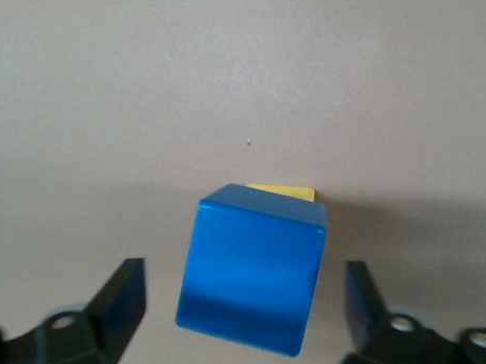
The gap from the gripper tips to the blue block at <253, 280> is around 6 millimetres.
